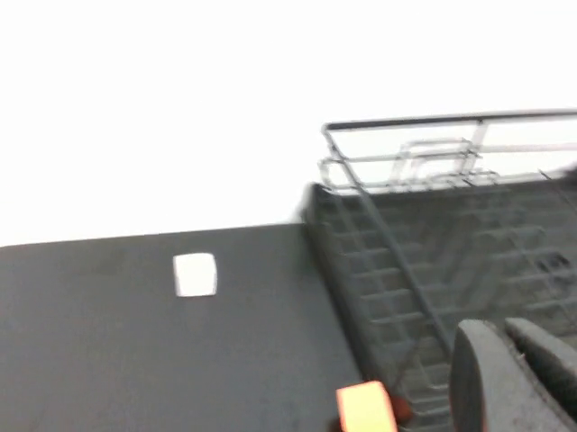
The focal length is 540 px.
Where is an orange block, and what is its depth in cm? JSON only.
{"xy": [365, 409], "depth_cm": 48.1}
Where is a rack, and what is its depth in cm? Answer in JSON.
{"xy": [439, 225], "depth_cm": 73.0}
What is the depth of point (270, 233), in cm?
68.2
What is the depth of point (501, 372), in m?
0.088
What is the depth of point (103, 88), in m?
0.541
